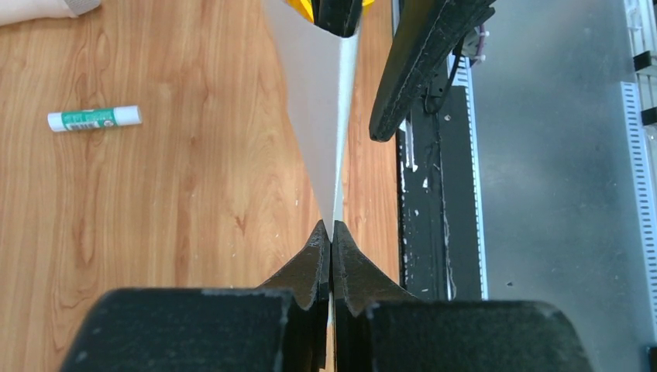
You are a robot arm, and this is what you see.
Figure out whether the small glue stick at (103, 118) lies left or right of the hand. left
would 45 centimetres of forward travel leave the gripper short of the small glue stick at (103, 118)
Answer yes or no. no
